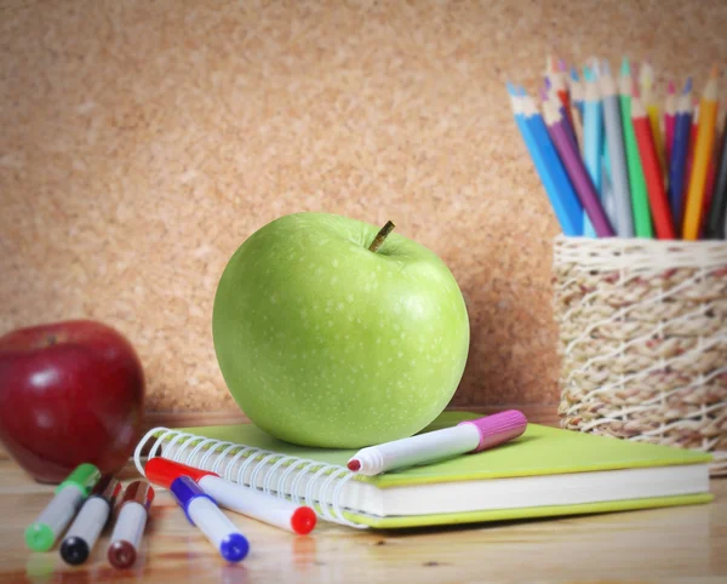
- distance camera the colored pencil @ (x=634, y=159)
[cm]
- ~52.3 centimetres
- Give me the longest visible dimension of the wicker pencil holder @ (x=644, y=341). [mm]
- ~94 millimetres
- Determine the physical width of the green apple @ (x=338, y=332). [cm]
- ~8.1 centimetres
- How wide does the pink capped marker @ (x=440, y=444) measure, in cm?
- ~0.9 centimetres
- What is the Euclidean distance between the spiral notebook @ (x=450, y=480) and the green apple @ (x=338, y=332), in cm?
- ~7.1 centimetres
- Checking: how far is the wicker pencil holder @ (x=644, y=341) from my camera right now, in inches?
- ~20.5 inches
